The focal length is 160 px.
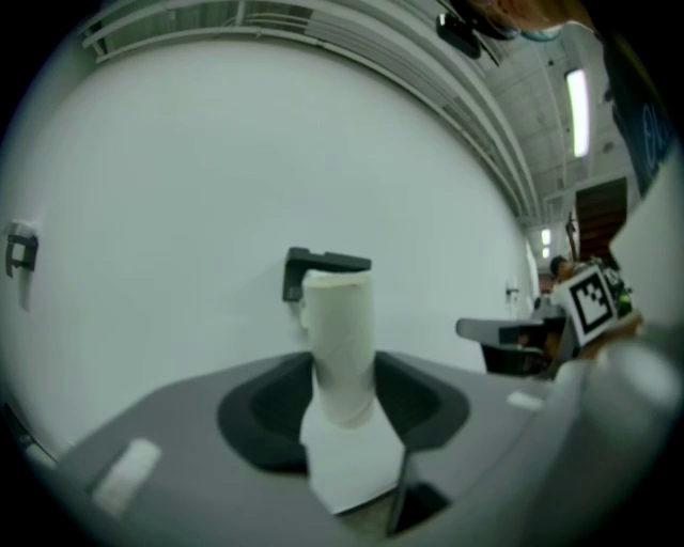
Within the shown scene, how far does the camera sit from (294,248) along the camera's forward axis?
26.6 centimetres

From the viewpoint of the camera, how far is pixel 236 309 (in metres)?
0.291

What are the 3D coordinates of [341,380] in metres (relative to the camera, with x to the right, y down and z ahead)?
(-0.002, 0.060, 0.080)

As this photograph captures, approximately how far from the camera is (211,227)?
0.281 m

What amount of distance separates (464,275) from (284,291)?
794 millimetres

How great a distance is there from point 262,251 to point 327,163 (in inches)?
12.59

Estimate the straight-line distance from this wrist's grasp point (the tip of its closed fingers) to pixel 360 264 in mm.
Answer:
217

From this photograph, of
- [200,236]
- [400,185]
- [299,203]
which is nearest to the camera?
[200,236]

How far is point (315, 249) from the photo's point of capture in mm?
378

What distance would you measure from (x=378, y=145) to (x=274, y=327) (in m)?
0.721

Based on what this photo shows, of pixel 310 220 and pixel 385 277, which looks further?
pixel 385 277

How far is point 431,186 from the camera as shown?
65.4 centimetres

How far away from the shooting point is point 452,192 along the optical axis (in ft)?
2.487

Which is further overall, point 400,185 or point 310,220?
point 400,185

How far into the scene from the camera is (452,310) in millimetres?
603

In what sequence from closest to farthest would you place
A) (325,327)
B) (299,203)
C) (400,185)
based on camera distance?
(325,327) → (299,203) → (400,185)

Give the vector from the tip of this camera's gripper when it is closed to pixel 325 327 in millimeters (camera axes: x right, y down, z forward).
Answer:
(-17, -26, -33)

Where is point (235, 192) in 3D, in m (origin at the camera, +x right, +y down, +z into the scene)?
(-0.250, -0.185, 0.309)

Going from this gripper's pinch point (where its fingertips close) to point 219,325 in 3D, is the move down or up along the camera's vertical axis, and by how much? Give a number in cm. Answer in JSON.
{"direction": "down", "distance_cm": 5.3}

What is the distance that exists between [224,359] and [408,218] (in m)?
0.667

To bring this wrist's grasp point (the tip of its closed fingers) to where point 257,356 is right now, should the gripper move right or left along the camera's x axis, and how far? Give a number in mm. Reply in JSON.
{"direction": "left", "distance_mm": 192}

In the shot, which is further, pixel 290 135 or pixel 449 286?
pixel 449 286

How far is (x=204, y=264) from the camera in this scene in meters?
0.270

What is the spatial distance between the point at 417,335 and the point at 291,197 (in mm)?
563

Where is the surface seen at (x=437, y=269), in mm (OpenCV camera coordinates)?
(366, -12, 580)

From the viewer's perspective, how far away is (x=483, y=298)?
781mm

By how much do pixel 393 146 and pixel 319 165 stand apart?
41.2 cm
